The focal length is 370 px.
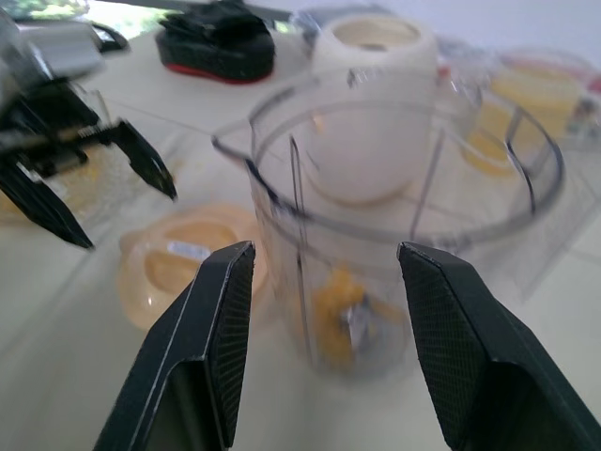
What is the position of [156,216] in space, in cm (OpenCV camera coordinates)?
(-14.4, -1.1, 37.9)

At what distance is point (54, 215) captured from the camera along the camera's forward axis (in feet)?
0.74

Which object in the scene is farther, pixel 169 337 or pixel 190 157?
pixel 190 157

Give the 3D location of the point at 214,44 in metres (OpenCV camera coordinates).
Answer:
(-0.134, -0.292, 0.592)

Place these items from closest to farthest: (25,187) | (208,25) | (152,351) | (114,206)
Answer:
(152,351) → (25,187) → (114,206) → (208,25)

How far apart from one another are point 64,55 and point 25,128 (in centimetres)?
5.0

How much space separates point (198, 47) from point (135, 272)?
0.44 meters

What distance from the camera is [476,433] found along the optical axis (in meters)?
0.07

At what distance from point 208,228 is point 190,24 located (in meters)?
0.42

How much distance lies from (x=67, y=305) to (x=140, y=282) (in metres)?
0.07

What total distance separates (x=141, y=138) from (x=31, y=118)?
8.3cm

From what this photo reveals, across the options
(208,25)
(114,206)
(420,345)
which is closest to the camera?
(420,345)

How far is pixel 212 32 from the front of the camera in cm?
58.1

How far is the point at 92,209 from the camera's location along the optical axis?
39.4cm

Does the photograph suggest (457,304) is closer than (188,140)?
Yes

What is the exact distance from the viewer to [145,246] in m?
0.32

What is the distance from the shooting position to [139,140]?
0.30m

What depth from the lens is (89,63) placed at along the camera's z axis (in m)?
0.24

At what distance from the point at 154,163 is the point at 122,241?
9.9 centimetres

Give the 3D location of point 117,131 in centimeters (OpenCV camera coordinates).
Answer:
(-14.2, -7.6, 29.1)

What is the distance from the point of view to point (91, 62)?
0.24 metres

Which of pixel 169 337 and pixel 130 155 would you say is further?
pixel 130 155

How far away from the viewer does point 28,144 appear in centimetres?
23.3
